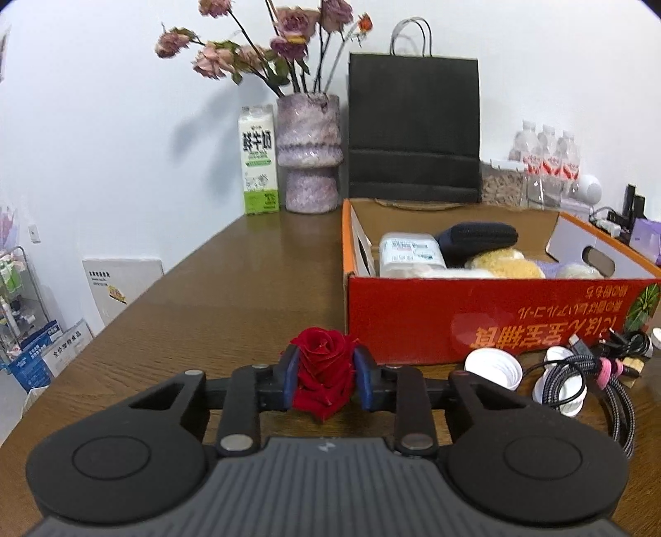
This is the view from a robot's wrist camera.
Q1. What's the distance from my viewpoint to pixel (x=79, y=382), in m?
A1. 0.188 m

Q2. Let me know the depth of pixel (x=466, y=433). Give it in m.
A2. 0.059 m

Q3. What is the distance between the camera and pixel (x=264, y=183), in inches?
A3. 24.6 in

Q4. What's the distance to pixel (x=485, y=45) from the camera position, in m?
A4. 0.496 m

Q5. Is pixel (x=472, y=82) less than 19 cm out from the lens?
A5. Nope

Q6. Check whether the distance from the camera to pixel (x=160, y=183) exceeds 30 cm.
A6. Yep

